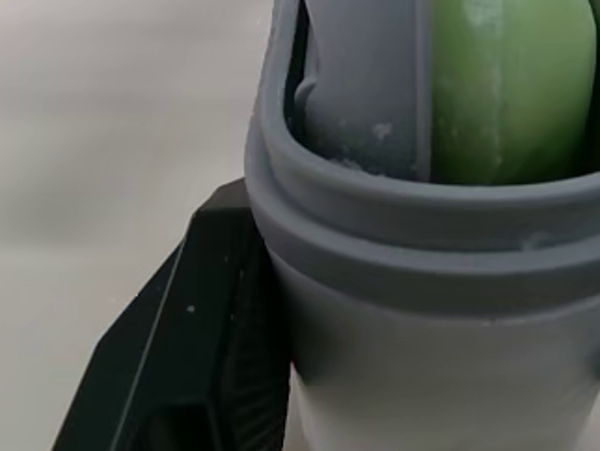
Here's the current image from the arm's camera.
Q: Give me the range from the camera to the green bar at 507,53.
A: about 6 centimeters
Q: Give me the range from the camera to the point at 84,224.
A: about 18 centimeters
Q: Give me the range from the camera to the open case at 463,315.
A: about 6 centimeters
Q: Give me the range from the camera to the point at 155,334.
A: about 7 centimeters
